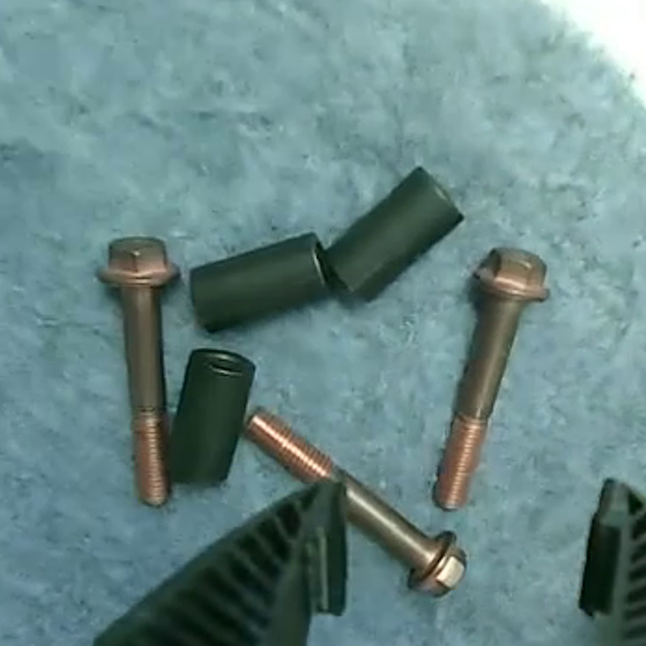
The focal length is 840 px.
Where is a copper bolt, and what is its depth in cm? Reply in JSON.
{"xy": [434, 561], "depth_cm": 24.0}
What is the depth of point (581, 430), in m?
0.240
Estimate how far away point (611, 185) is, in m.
0.221
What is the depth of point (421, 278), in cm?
22.7
